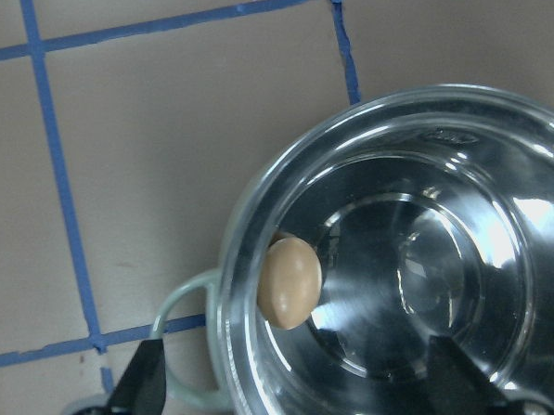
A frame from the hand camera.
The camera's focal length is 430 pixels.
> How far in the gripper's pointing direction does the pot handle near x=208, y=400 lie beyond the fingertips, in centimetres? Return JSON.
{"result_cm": 5.9}
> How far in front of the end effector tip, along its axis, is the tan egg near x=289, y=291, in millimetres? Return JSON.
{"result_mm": 110}
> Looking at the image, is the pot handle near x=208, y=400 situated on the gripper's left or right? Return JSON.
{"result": "left"}
